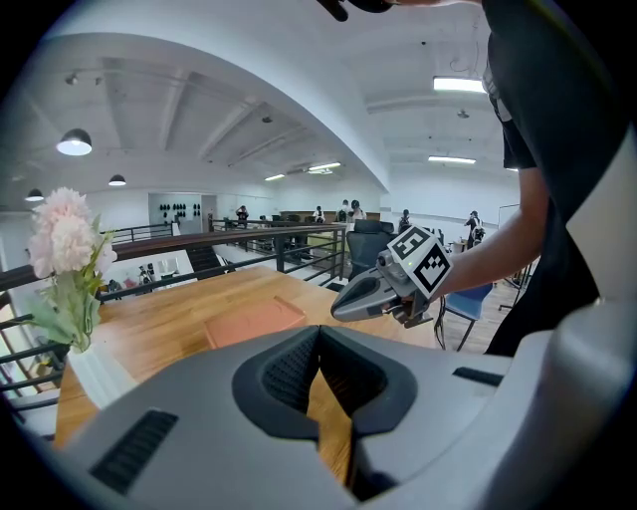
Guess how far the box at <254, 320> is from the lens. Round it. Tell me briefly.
Estimated at 37 centimetres.

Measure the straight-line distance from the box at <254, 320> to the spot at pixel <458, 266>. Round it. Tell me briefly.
Looks like 48 centimetres.

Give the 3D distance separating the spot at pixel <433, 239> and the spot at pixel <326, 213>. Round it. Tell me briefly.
Roughly 580 centimetres in a straight line.

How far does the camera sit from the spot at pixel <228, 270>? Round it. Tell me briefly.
About 98 centimetres from the camera.

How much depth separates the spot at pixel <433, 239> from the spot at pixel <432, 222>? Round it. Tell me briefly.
Around 452 centimetres, I think.

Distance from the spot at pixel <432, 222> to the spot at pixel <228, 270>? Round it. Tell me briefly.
About 615 centimetres, straight-line.

